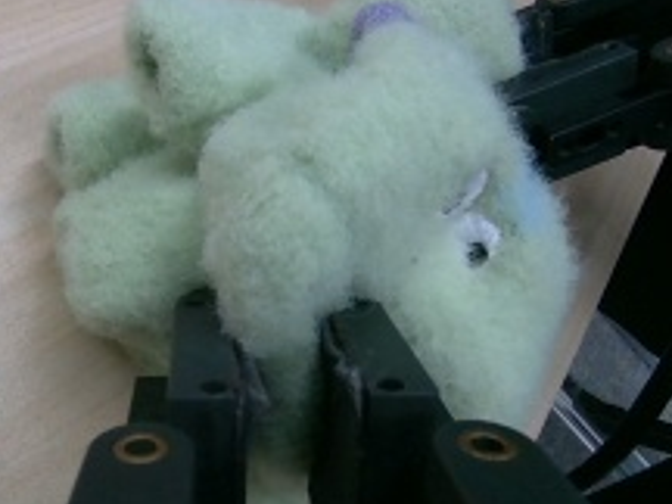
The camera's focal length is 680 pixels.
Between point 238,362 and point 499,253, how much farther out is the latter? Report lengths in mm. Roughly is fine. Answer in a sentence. The difference in camera distance, point 499,253 minus point 238,362, is 26 mm.
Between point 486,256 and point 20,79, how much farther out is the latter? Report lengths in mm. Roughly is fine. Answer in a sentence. The difference in camera distance, point 20,79 minus point 486,256, is 29 mm.
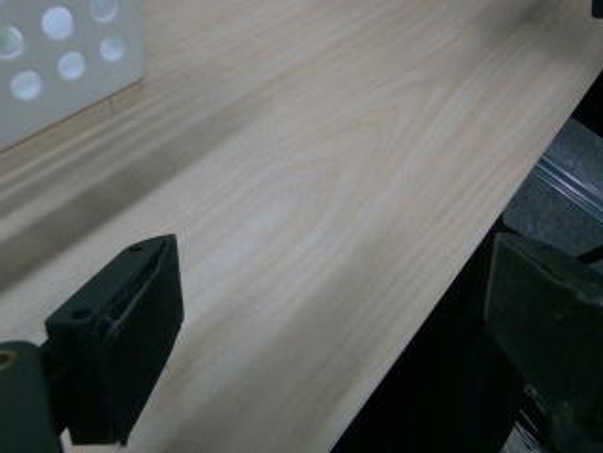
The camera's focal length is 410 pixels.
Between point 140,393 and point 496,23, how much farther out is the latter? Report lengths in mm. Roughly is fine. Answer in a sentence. The difference in camera distance, point 496,23 minus point 140,393, is 171 mm.
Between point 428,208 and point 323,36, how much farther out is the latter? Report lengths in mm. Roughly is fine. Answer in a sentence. The difference in camera distance, point 323,36 minus point 428,208, is 39 mm.
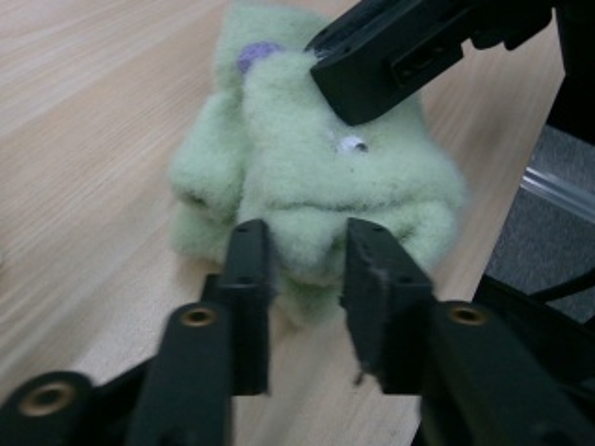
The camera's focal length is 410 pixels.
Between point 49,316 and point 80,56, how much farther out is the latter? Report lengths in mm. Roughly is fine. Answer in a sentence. The difference in camera distance, point 80,56 minus point 49,316, is 69 mm.
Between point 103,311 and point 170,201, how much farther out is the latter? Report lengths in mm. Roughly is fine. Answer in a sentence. The difference in camera distance, point 170,201 minus point 103,311, is 28 mm.
